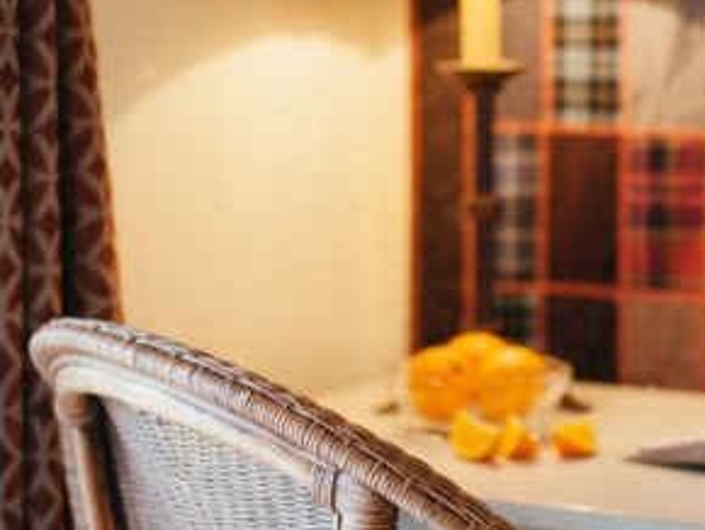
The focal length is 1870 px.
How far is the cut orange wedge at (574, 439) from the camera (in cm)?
187.0
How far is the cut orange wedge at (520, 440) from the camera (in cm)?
185.3
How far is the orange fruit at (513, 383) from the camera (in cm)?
196.9
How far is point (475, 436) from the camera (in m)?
1.845
